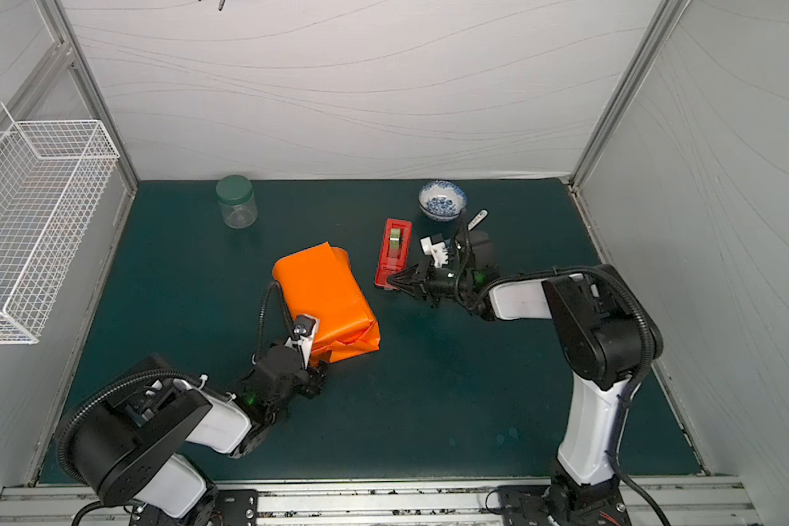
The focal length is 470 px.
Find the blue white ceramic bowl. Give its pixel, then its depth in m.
(439, 201), 1.183 m
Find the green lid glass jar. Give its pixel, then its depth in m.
(235, 193), 1.077 m
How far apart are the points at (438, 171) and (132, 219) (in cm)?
80.6
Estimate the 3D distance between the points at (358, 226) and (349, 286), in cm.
22.8
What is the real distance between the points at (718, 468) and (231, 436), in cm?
86.8
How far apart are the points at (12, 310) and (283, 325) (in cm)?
37.5
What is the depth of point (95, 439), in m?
0.450
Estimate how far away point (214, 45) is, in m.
0.985
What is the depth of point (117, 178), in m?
1.225
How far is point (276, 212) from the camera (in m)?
1.171
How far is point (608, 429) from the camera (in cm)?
59.6
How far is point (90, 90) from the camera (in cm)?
103.0
